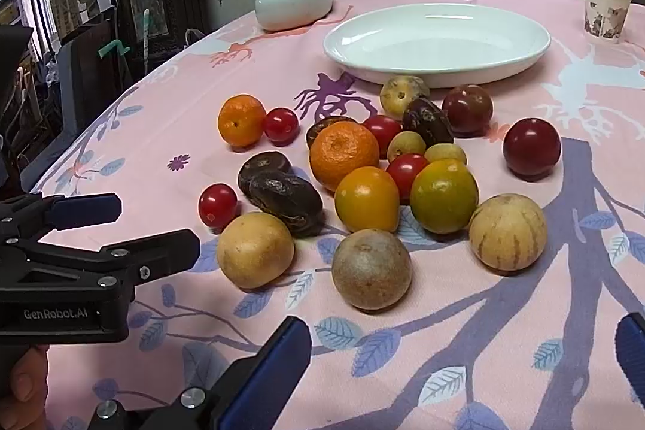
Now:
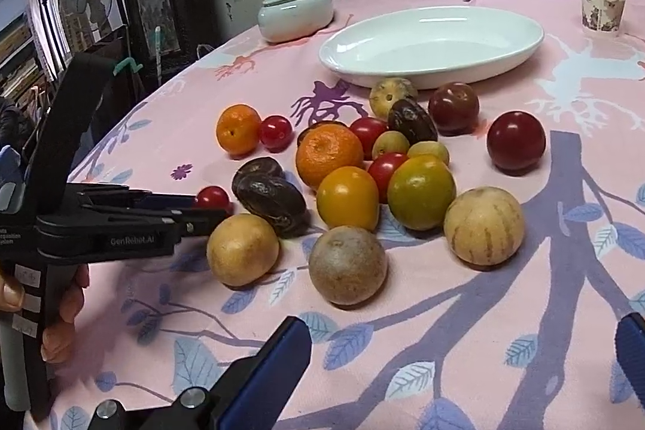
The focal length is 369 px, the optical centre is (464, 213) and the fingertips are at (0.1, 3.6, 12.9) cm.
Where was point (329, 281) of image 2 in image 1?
[357, 286]
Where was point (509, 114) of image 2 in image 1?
[526, 121]
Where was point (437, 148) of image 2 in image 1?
[454, 150]
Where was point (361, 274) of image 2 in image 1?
[391, 279]
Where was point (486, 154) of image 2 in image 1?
[501, 159]
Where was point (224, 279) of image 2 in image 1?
[237, 281]
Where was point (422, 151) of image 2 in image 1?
[442, 154]
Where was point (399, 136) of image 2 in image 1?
[416, 137]
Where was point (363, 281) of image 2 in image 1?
[392, 287]
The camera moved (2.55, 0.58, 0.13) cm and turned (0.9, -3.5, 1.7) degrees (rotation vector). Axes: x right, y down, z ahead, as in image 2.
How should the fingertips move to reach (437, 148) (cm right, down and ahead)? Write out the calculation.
In image 1: (454, 150)
Lens distortion: small
With the camera's turn undone = (454, 150) rotated by (-0.9, 3.5, -1.7) degrees = (475, 156)
Shift in x = 475 - 437 = 38 px
Pixels from centre = 475 - 464 = 11 px
Depth = (focal length × move right - pixels from centre × move ahead) / shift = (369 × 2.55 - 11 × 0.13) / 38 = (940.95 - 1.43) / 38 = 939.52 / 38 = 24.7 cm
Right of the camera = (x - centre x) × depth / focal length = (437 - 464) × 24.7 / 369 = -1.8 cm
Down from the camera = (y - centre y) × depth / focal length = (148 - 213) × 24.7 / 369 = -4.4 cm
Offset = (right, down, depth) - fingertips = (-1.8, -4.4, 24.7) - (0.1, 3.6, 12.9) = (-1.9, -8.0, 11.8) cm
Between the fingers? no
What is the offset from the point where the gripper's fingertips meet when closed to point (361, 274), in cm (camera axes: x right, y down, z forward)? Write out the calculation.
In image 1: (391, 279)
Lens distortion: small
With the camera's turn undone = (391, 279) rotated by (-0.9, 3.5, -1.7) degrees = (416, 286)
Shift in x = 416 - 361 = 55 px
Pixels from centre = 416 - 464 = -48 px
Depth = (focal length × move right - pixels from centre × move ahead) / shift = (369 × 2.55 - (-48) × 0.13) / 55 = (940.95 - (-6.24)) / 55 = 947.19 / 55 = 17.2 cm
Right of the camera ≈ -5.0 cm
Down from the camera ≈ 2.9 cm
Offset = (right, down, depth) - fingertips = (-5.0, 2.9, 17.2) - (0.1, 3.6, 12.9) = (-5.1, -0.7, 4.3) cm
Between the fingers? no
